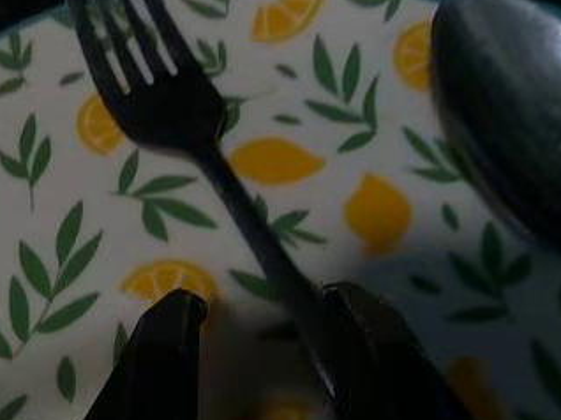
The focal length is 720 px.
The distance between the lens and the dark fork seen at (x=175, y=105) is 144 mm.
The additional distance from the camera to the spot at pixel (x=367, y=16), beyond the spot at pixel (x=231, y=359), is 45 mm.
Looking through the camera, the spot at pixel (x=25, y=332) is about 121 mm away.
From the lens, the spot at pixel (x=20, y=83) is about 164 mm away.
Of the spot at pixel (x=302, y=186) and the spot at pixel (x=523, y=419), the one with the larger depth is the spot at pixel (x=302, y=186).
